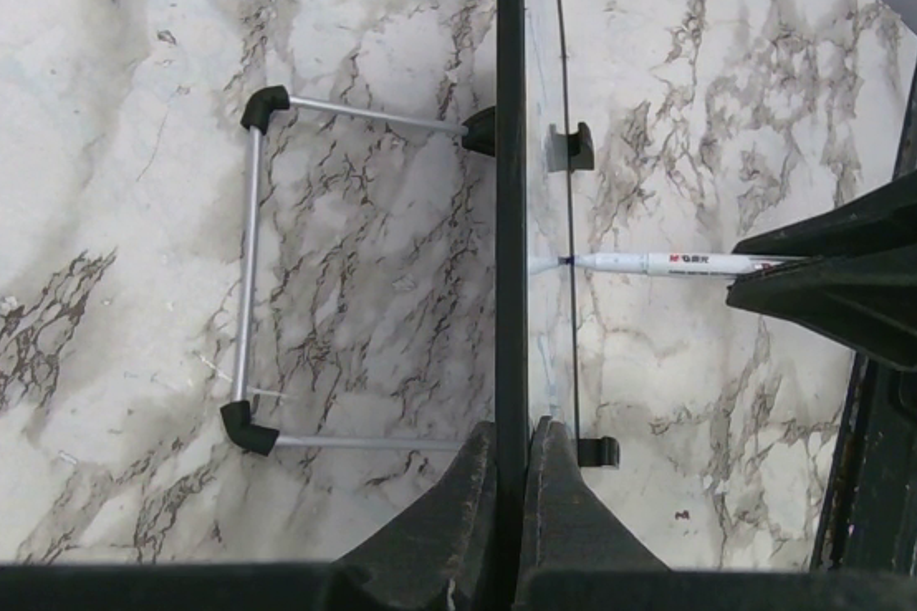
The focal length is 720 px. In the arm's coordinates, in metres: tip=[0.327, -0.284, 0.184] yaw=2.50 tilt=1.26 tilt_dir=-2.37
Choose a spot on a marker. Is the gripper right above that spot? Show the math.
Marker: pixel (730, 265)
Where the gripper would land: (345, 523)
Gap right in the image ≈ 0.117 m
Gap up in the image ≈ 0.094 m
Image right, in the arm's axes = (cos(yaw), sin(yaw)) = (cos(2.50), sin(2.50)) = (-0.801, 0.598)
Image up, in the arm's axes = (-sin(yaw), cos(yaw)) = (-0.598, -0.801)
Move = gap right × image right + gap up × image up = 0.117 × (-0.801, 0.598) + 0.094 × (-0.598, -0.801) = (-0.150, -0.005) m
New position = tip + move = (0.327, -0.284) + (-0.150, -0.005) = (0.177, -0.289) m
Length of the move = √((-0.150)² + (-0.005)²) = 0.150 m
Lined up (within 0.02 m)? 0.150 ≥ 0.02, so no
